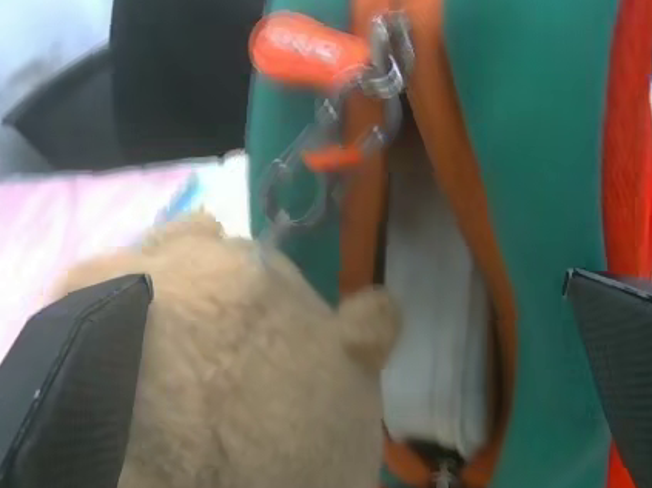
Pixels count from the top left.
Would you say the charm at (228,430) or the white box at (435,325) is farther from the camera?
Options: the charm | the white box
the white box
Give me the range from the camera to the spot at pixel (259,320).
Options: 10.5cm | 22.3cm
10.5cm
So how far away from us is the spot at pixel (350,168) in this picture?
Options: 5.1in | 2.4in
5.1in
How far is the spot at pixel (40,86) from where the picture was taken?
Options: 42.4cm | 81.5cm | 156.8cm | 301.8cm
81.5cm
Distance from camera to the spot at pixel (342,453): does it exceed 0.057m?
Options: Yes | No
Yes
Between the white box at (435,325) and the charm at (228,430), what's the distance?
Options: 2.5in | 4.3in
2.5in
